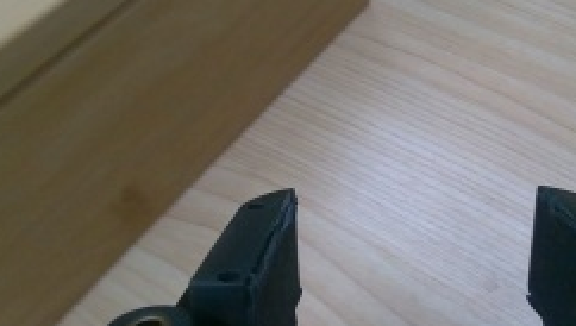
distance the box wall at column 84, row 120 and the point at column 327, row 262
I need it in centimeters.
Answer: 8.9 cm
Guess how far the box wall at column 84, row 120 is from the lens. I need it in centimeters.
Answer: 16.7 cm
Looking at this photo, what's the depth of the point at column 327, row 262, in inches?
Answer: 7.1 in
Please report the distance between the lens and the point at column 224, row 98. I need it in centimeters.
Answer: 20.8 cm
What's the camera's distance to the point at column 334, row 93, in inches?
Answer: 8.9 in
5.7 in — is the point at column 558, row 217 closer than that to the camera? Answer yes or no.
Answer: yes
